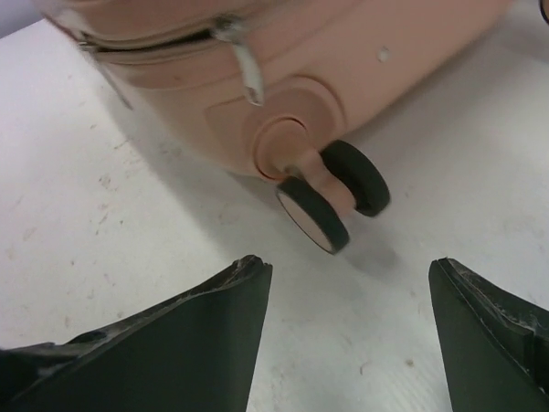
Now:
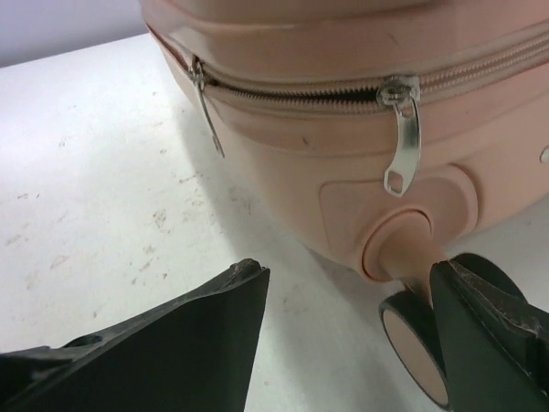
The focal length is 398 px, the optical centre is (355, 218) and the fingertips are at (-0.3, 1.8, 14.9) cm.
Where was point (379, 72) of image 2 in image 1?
[208, 13]
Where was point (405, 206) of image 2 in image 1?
[276, 116]
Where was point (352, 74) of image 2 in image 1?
[190, 19]
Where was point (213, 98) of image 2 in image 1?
[106, 62]
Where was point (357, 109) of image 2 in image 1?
[203, 46]
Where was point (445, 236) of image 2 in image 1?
[321, 134]
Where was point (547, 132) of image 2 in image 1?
[376, 35]
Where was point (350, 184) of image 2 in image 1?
[223, 106]
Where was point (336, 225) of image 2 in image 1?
[225, 139]
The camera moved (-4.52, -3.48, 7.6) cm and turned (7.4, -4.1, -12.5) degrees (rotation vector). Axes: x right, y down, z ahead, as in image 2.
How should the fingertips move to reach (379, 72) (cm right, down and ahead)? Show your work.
Match in image 1: (208, 13)
Lens distortion: small
With the camera's turn undone = (208, 13) rotated by (-7.4, 4.1, 12.5) degrees = (285, 56)
Shift in x = 285 - 379 = -94 px
Pixels from centre = 285 - 355 = -70 px
Depth = (focal length × move right - pixels from centre × move ahead) / shift = (398 × (-4.52) - (-70) × 7.6) / (-94) = (-1798.96 - (-532)) / (-94) = -1266.96 / (-94) = 13.5 cm
Right of the camera = (x - centre x) × depth / focal length = (379 - 355) × 13.5 / 398 = 0.8 cm
Down from the camera = (y - centre y) × depth / focal length = (72 - 218) × 13.5 / 398 = -5.0 cm
Offset = (right, down, depth) - fingertips = (0.8, -5.0, 13.5) - (-0.3, 1.8, 14.9) = (1.1, -6.8, -1.4) cm
If I closed now, would that point be between the fingertips? no
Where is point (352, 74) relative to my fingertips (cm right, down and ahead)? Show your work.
Match in image 1: (190, 19)
Lens distortion: small
With the camera's turn undone = (190, 19) rotated by (-7.4, 4.1, 12.5) degrees = (268, 58)
Shift in x = 268 - 352 = -84 px
Pixels from centre = 268 - 355 = -87 px
Depth = (focal length × move right - pixels from centre × move ahead) / shift = (398 × (-4.52) - (-87) × 7.6) / (-84) = (-1798.96 - (-661.2)) / (-84) = -1137.76 / (-84) = 13.5 cm
Right of the camera = (x - centre x) × depth / focal length = (352 - 355) × 13.5 / 398 = -0.1 cm
Down from the camera = (y - centre y) × depth / focal length = (74 - 218) × 13.5 / 398 = -4.9 cm
Offset = (right, down, depth) - fingertips = (-0.1, -4.9, 13.5) - (-0.3, 1.8, 14.9) = (0.2, -6.7, -1.4) cm
If I closed now, would that point be between the fingertips? no
